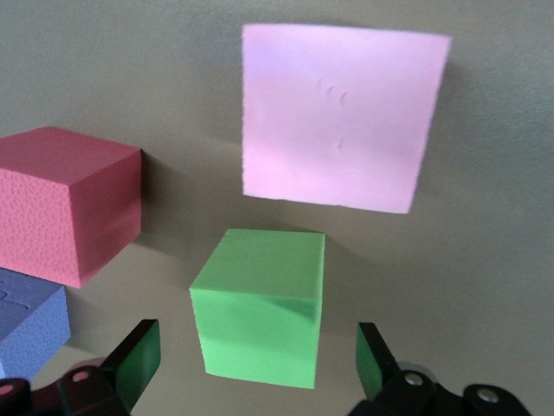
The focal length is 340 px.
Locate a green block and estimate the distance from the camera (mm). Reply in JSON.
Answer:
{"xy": [260, 316], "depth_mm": 157}

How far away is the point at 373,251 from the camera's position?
0.201 m

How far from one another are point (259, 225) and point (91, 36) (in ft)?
0.441

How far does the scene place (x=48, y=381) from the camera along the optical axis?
1.061 ft

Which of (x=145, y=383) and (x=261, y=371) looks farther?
(x=261, y=371)

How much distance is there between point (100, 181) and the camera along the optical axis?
166 millimetres

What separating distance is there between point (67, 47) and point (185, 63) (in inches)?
2.59

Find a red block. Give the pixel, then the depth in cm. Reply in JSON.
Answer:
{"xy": [65, 204], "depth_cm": 14.9}

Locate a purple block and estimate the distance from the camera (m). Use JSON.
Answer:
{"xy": [26, 321], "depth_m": 0.230}

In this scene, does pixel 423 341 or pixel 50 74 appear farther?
pixel 423 341

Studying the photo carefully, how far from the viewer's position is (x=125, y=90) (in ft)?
0.594

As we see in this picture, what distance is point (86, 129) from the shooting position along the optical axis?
0.642 feet

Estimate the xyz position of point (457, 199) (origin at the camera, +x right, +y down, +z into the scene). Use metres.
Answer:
(0.095, -0.006, 0.179)

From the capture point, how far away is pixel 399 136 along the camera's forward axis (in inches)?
4.38

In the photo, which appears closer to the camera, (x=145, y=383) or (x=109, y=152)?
(x=145, y=383)

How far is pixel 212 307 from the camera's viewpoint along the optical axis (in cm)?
15.9

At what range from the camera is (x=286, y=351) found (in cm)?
16.5

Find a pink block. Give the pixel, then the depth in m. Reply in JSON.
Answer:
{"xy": [341, 121], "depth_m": 0.112}

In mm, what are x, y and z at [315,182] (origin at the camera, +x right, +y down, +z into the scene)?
(13, -11, 123)

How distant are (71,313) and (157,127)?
7.29 inches
